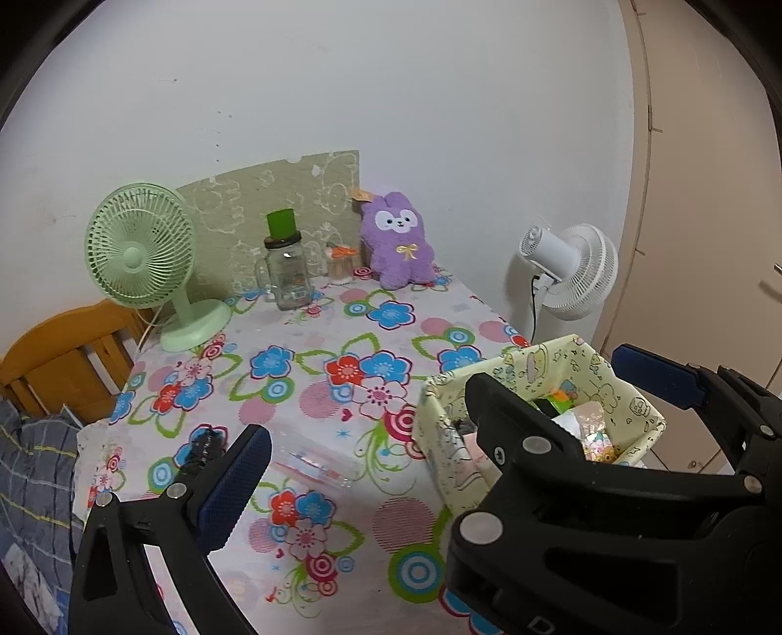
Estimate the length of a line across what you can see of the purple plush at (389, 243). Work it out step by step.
Physical span ≈ 11.5 cm
Endpoints: (371, 249), (424, 232)
Span in the image = sqrt((424 - 371)^2 + (249 - 232)^2) = 56 px
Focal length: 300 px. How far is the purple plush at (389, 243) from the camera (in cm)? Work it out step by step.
Distance from the camera = focal length * physical span / span in the image = 300 * 11.5 / 56 = 61.6 cm
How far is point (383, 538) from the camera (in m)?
0.23
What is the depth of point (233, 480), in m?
0.08
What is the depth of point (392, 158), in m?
0.58
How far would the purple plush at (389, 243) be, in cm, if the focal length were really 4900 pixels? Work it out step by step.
Distance from the camera = focal length * physical span / span in the image = 4900 * 11.5 / 56 = 1006.2 cm
